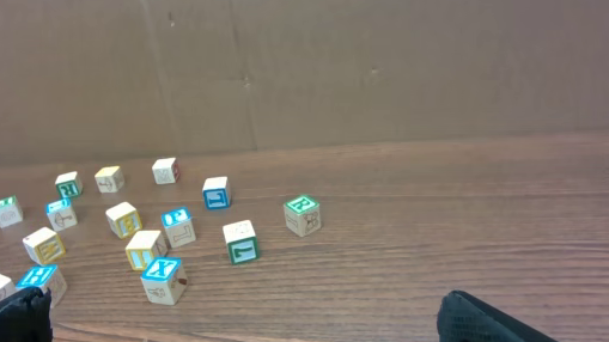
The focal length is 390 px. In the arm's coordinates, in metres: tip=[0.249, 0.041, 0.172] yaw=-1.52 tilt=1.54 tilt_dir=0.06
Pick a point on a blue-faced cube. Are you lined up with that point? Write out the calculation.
Blue-faced cube: at (165, 280)
Spot straight below the gripper: below the picture
Error right in the picture ≈ -0.105 m
Error up in the picture ≈ 0.195 m
Picture right, in the arm's axes = (cos(yaw), sin(yaw)) = (cos(-1.52), sin(-1.52)) = (0.051, -0.999)
Picture up, in the arm's axes = (-sin(yaw), cos(yaw)) = (0.999, 0.051)
Move = error right * picture right + error up * picture up = -0.105 * (0.051, -0.999) + 0.195 * (0.999, 0.051) = (0.189, 0.115) m
New position = tip + move = (0.249, 0.041) + (0.189, 0.115) = (0.438, 0.156) m
Distance to move = sqrt(0.189^2 + 0.115^2) = 0.221 m
Lined up (within 0.02 m)? 0.221 >= 0.02, so no
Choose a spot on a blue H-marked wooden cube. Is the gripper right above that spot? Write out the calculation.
Blue H-marked wooden cube: at (215, 190)
Spot straight below the gripper: below the picture
Error right in the picture ≈ -0.076 m
Error up in the picture ≈ 0.353 m
Picture right, in the arm's axes = (cos(yaw), sin(yaw)) = (cos(-1.52), sin(-1.52)) = (0.051, -0.999)
Picture up, in the arm's axes = (-sin(yaw), cos(yaw)) = (0.999, 0.051)
Move = error right * picture right + error up * picture up = -0.076 * (0.051, -0.999) + 0.353 * (0.999, 0.051) = (0.349, 0.094) m
New position = tip + move = (0.249, 0.041) + (0.349, 0.094) = (0.598, 0.135) m
Distance to move = sqrt(0.349^2 + 0.094^2) = 0.361 m
Lined up (within 0.02 m)? 0.361 >= 0.02, so no
